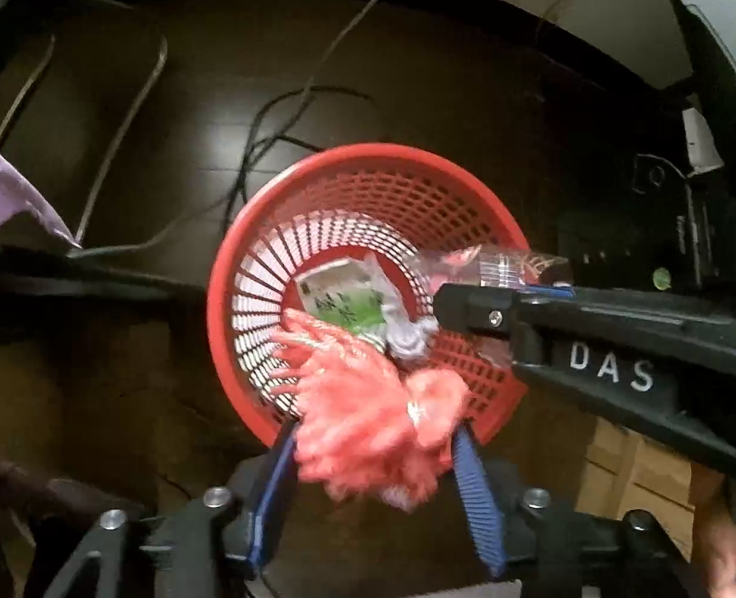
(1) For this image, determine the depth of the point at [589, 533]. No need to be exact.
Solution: Approx. 6 cm.
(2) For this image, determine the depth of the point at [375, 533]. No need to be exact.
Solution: Approx. 61 cm.
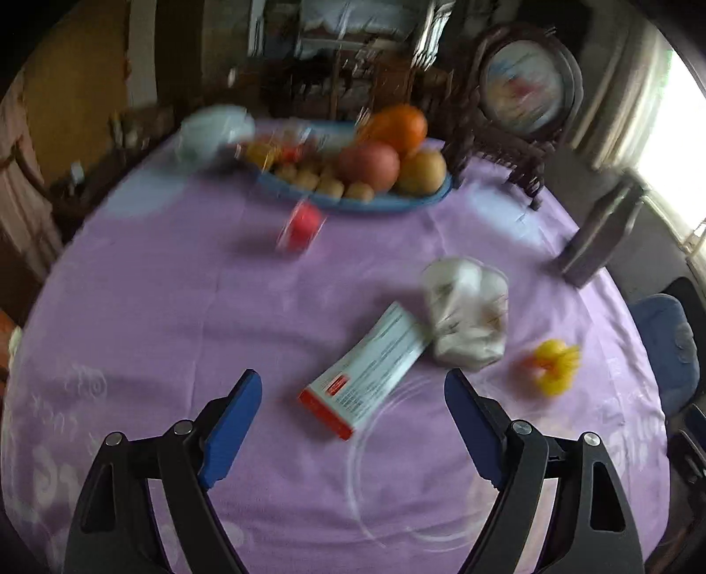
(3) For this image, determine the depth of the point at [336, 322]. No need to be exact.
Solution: Approx. 23 cm.
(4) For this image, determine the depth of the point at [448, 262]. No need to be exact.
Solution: Approx. 23 cm.
